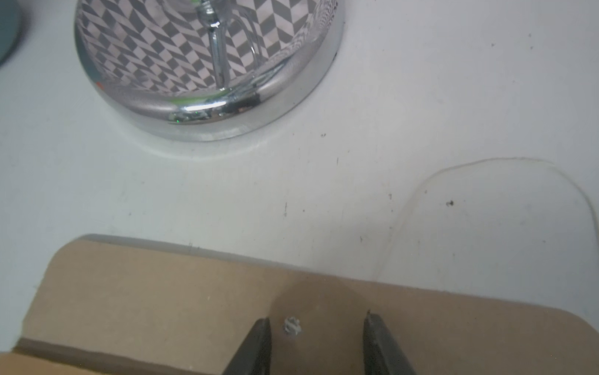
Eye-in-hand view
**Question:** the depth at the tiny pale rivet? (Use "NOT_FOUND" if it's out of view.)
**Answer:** Depth: 10.4 cm.

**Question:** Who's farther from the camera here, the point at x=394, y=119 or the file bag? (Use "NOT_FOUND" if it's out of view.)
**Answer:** NOT_FOUND

